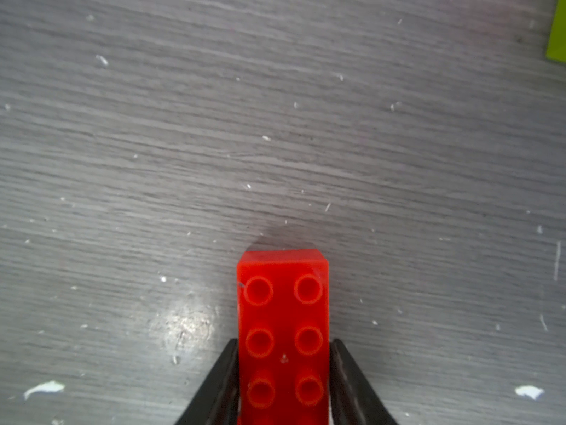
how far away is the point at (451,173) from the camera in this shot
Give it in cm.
9.7 cm.
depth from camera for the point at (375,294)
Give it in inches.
3.9 in.
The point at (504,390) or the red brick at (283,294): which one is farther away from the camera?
The point at (504,390).
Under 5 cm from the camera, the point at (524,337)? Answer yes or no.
No.
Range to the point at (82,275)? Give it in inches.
3.8 in.
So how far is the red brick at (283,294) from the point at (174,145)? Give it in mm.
68 mm.
